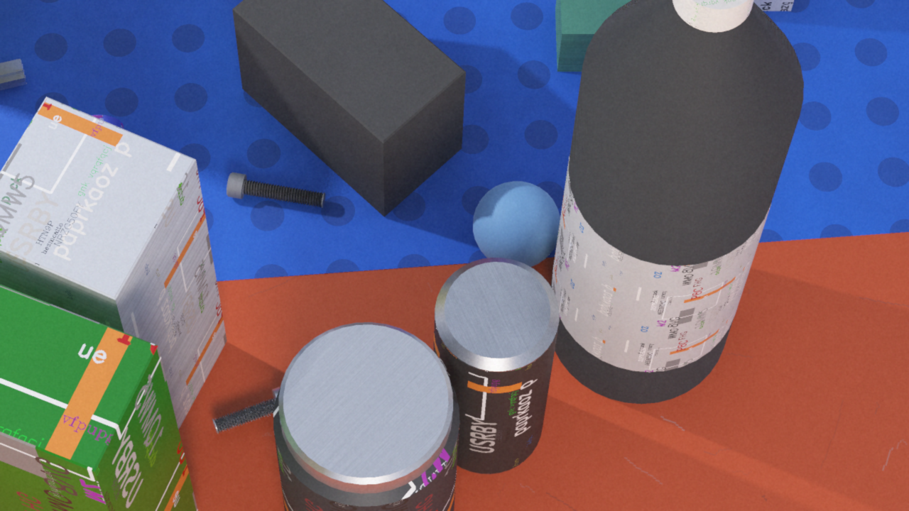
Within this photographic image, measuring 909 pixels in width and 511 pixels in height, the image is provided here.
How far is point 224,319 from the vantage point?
110.6cm

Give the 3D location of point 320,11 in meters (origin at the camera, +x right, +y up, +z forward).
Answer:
(-0.064, 0.117, 1.091)

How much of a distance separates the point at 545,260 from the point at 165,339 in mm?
217

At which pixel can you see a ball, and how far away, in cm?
(517, 223), 108.6 cm

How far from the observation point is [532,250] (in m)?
1.092

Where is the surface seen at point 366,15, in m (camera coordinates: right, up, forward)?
(-0.042, 0.115, 1.090)

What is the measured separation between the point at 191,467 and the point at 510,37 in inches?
11.10

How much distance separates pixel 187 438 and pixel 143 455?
152 mm

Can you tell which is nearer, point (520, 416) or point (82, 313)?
point (82, 313)

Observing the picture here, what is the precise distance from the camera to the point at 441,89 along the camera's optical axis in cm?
107.4

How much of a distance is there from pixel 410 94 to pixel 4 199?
0.227 meters

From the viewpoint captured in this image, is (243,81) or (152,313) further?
(243,81)

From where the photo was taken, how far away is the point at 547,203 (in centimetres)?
109.6

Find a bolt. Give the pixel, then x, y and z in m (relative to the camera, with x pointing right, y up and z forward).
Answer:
(271, 191), at (-0.090, 0.032, 1.126)

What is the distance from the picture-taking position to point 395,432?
3.038 ft

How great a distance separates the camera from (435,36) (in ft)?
3.862

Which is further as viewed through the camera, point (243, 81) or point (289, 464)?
point (243, 81)

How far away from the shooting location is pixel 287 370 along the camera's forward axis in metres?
0.938

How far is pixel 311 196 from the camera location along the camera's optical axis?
3.691 feet
